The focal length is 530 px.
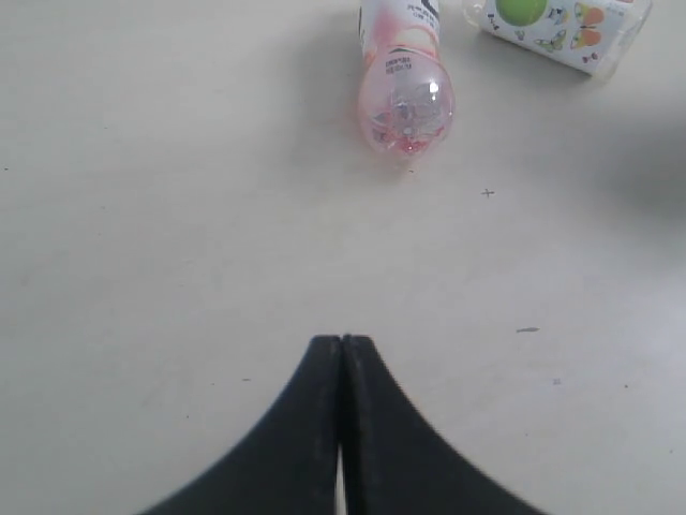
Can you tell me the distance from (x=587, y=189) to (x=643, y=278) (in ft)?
0.25

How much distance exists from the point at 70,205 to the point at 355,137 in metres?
0.20

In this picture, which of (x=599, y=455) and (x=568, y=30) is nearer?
(x=599, y=455)

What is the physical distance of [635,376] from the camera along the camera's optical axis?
0.977 feet

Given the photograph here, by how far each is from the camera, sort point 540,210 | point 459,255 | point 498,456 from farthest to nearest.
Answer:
point 540,210 > point 459,255 > point 498,456

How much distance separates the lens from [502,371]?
294 mm

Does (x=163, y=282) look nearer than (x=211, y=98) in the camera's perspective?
Yes

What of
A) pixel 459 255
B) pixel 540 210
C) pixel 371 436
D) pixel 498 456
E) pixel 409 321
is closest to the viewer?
pixel 371 436

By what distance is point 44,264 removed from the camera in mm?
313

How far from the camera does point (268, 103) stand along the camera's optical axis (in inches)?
16.25

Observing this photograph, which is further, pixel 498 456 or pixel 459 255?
pixel 459 255

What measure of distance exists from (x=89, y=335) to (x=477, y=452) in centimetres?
21.3

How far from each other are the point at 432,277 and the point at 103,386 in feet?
0.64

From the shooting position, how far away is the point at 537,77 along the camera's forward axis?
459mm

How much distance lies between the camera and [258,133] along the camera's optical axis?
0.39m

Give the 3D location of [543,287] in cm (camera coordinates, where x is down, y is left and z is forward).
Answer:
(3.3, -12.6, 32.9)

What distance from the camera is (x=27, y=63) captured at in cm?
42.0

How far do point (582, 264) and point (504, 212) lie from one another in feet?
0.19

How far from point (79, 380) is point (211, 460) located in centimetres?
8.2

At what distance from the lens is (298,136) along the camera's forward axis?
15.48 inches

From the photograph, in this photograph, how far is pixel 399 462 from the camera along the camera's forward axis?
0.230 ft

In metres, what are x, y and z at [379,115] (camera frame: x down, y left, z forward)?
(-0.079, -0.026, 0.354)

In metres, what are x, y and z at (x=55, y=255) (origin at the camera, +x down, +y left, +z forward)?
(0.013, 0.170, 0.317)
